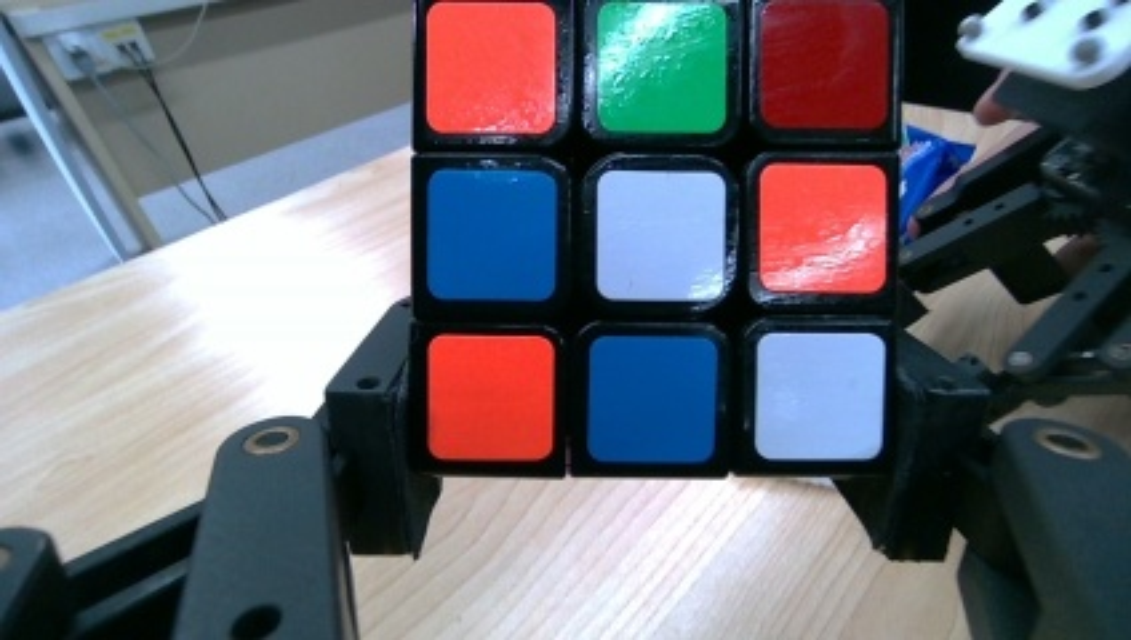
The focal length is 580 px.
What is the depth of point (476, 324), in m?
0.077
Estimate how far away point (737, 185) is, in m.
0.076
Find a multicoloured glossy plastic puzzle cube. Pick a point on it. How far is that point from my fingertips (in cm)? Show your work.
Where the fingertips would meet: at (616, 330), depth ≈ 11.2 cm
Multicoloured glossy plastic puzzle cube: at (657, 140), depth ≈ 7.5 cm
Forward = object depth - fingertip depth = 7.5 - 11.2 = -3.7 cm
Right of the fingertips ≈ 0.2 cm
Down from the fingertips ≈ -2.5 cm
Straight-line distance = √(forward² + right² + down²) = √((-3.7)² + 0.2² + (-2.5)²) = 4.5 cm
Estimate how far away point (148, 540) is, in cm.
6.5
